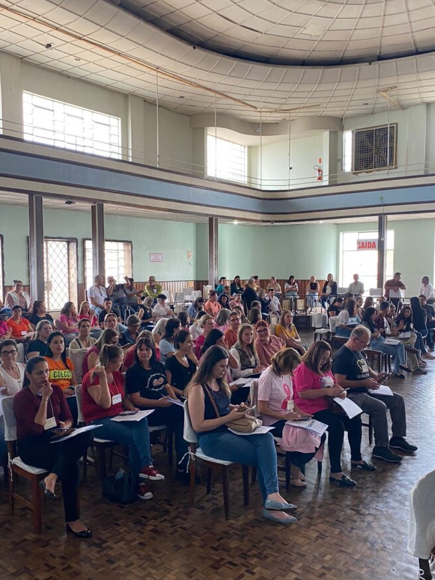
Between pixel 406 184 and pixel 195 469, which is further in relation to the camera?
pixel 406 184

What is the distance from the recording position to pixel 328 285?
584 inches

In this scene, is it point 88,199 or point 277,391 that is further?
point 88,199

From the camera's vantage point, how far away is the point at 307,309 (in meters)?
15.9

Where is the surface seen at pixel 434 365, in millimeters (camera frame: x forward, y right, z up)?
(9433, 4081, -1420)

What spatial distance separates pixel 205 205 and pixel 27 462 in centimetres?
1131

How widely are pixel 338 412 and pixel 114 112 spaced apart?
12.6 meters

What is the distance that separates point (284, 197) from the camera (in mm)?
16563

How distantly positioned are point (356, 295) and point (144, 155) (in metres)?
7.67

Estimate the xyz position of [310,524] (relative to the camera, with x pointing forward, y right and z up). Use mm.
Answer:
(3577, 671, -1694)

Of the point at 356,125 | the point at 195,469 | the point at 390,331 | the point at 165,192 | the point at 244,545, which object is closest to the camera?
the point at 244,545

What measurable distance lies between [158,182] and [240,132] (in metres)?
6.27

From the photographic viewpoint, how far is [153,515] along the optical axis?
3.70 metres

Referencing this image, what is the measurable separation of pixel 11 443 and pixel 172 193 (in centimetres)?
1019

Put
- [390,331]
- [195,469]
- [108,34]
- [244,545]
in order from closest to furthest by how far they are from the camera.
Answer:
[244,545] → [195,469] → [390,331] → [108,34]

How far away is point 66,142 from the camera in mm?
12530

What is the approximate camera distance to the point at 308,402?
14.4 ft

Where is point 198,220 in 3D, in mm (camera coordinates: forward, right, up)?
(16112, -616, 2257)

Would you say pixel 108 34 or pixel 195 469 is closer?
pixel 195 469

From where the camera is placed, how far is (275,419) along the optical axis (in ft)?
13.8

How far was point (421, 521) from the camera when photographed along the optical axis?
7.43 feet

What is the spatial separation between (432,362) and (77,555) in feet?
27.2

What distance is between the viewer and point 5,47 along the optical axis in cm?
1145
